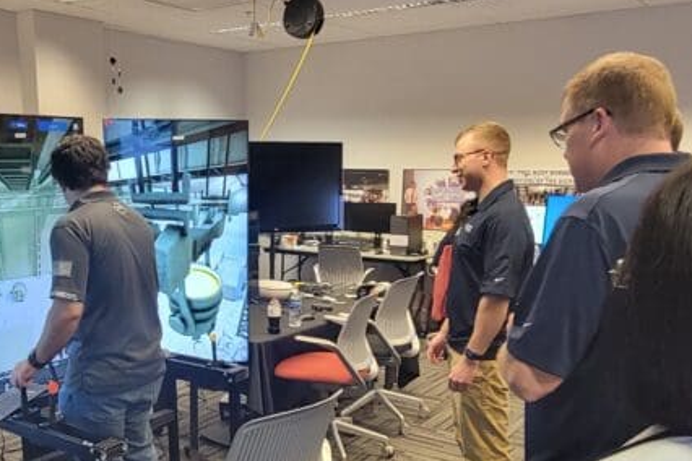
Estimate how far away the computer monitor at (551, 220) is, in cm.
525.8
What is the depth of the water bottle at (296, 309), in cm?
388.5
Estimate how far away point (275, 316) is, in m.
3.584
